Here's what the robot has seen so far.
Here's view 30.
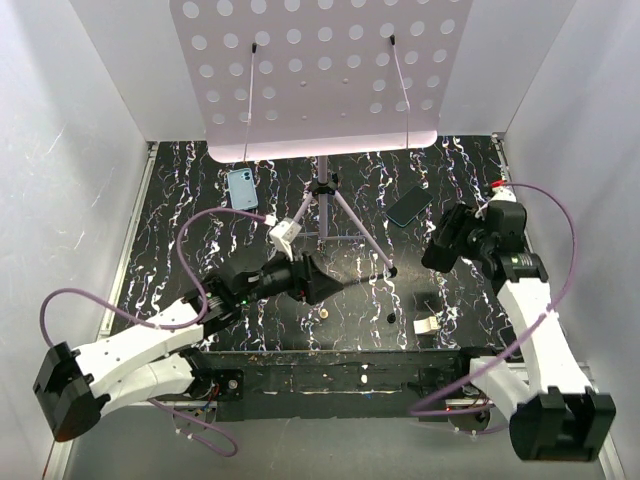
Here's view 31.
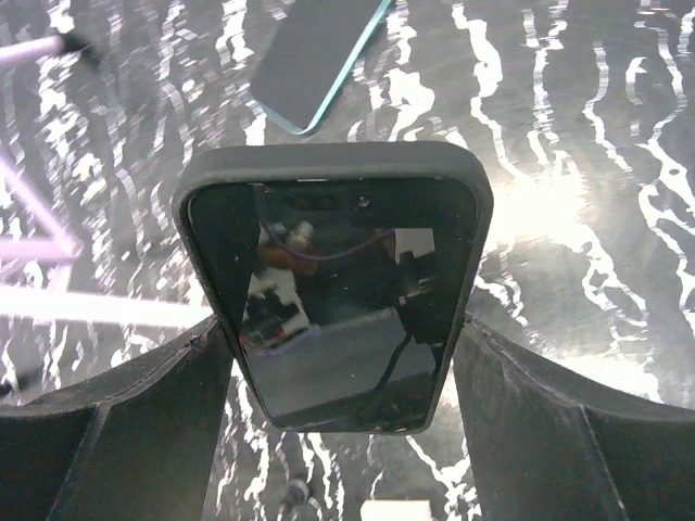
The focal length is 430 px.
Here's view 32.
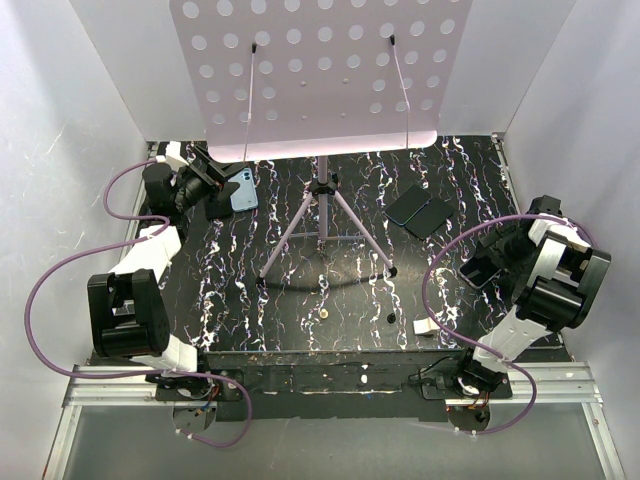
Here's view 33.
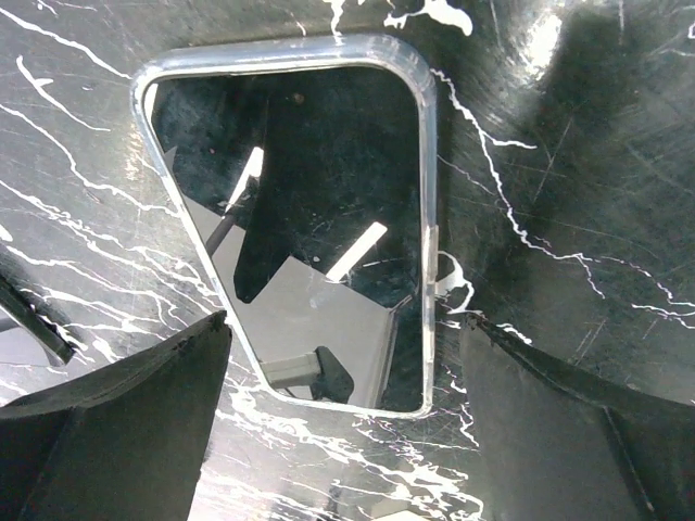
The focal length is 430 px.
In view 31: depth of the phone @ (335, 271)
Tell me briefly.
Maybe 0.111 m.

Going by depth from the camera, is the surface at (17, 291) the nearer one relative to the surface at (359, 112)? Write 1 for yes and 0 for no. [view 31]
1

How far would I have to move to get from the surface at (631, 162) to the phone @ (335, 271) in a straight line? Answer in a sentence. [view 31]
It's about 0.231 m.

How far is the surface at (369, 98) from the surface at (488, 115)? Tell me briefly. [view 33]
Around 0.028 m.

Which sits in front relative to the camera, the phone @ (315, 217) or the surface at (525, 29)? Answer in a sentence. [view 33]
Pretty sure it's the surface at (525, 29).

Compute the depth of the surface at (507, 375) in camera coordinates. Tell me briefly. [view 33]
About 0.103 m.

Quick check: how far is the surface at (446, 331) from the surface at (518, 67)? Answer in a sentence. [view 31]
That's roughly 0.221 m.

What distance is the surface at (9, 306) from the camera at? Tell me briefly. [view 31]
Maybe 0.224 m.

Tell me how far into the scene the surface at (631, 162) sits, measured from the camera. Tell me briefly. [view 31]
0.251 m or so.

